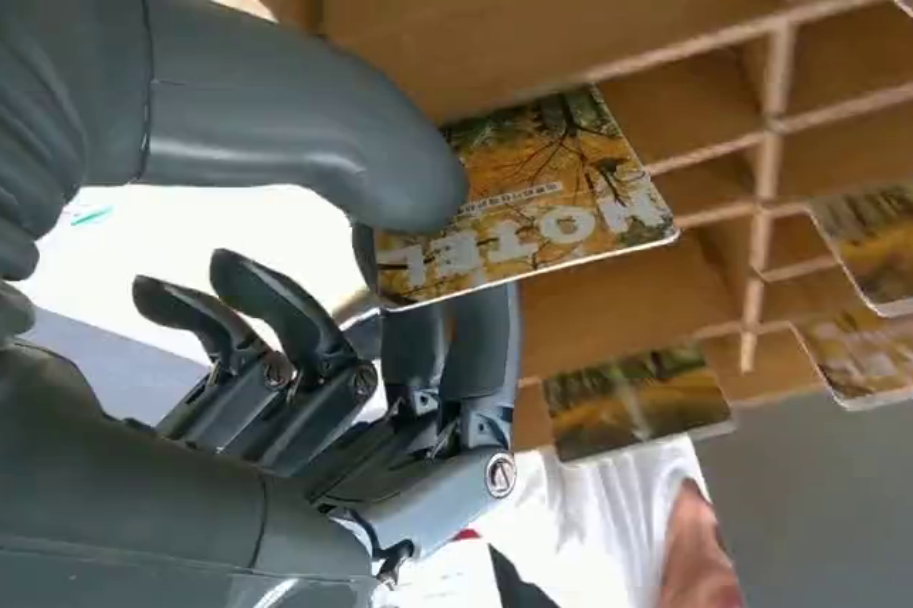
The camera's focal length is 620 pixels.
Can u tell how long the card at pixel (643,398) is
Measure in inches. 2.2
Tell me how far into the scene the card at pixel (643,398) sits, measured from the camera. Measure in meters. 0.207
